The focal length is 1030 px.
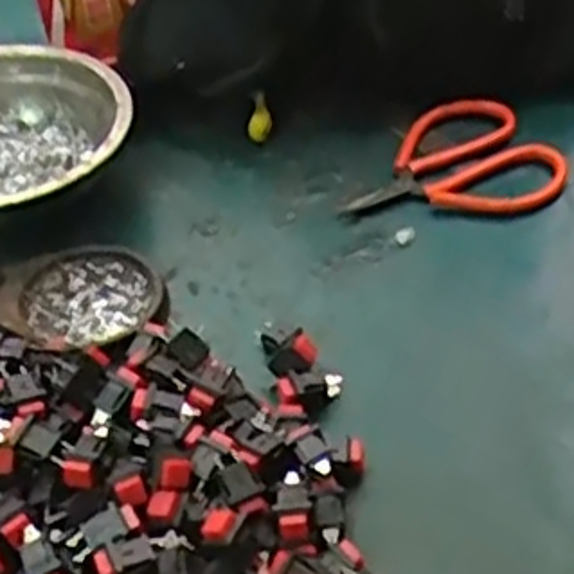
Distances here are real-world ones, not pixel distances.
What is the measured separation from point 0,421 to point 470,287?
0.206 metres

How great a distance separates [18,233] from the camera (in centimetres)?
49.0

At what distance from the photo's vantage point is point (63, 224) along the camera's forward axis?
493mm

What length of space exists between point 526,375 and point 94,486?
0.177 metres

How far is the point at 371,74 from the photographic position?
539 mm

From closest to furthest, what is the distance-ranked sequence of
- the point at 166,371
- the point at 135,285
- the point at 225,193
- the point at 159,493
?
the point at 159,493
the point at 166,371
the point at 135,285
the point at 225,193

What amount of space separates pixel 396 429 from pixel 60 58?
0.264 m

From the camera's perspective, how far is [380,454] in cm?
39.8

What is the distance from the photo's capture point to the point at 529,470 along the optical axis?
1.287 ft

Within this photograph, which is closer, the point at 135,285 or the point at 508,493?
the point at 508,493

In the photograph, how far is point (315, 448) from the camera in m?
0.375

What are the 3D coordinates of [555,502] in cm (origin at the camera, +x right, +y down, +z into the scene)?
(10.2, 8.2, 38.2)

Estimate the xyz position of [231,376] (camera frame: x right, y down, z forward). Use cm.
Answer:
(-2.2, 3.6, 41.0)

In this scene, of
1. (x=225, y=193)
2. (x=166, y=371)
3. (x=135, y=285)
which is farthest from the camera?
(x=225, y=193)

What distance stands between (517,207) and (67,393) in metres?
0.223

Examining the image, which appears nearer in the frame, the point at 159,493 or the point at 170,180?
the point at 159,493

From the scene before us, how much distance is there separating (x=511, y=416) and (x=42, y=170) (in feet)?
0.851

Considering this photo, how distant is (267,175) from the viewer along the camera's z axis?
52.3 cm

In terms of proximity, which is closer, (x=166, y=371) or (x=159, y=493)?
(x=159, y=493)

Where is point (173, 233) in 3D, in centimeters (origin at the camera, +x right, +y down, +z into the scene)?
(-5.4, -2.5, 49.7)

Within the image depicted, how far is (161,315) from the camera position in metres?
0.464

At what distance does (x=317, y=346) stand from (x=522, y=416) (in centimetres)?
9.1

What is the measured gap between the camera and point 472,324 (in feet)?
1.427
